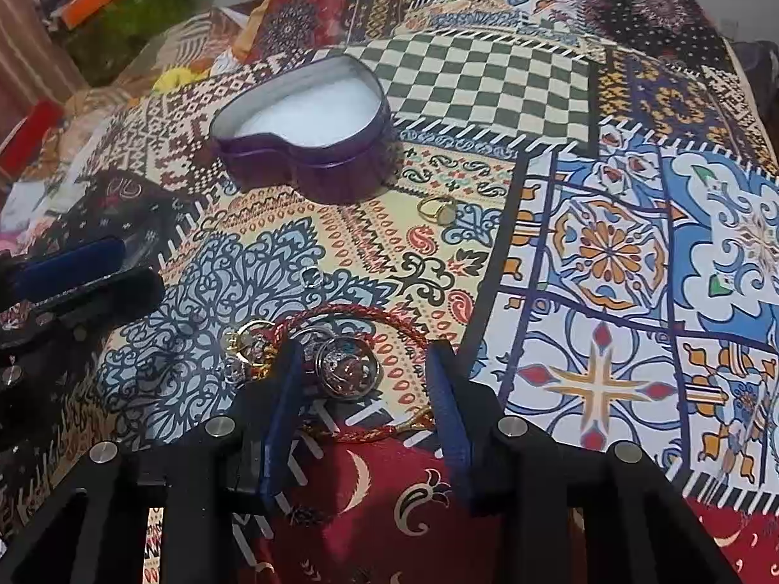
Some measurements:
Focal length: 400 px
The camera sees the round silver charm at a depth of 0.136 m.
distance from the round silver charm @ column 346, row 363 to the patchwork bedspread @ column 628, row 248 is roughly 0.133 m
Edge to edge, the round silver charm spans 0.024 m.
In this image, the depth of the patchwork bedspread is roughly 0.149 m.
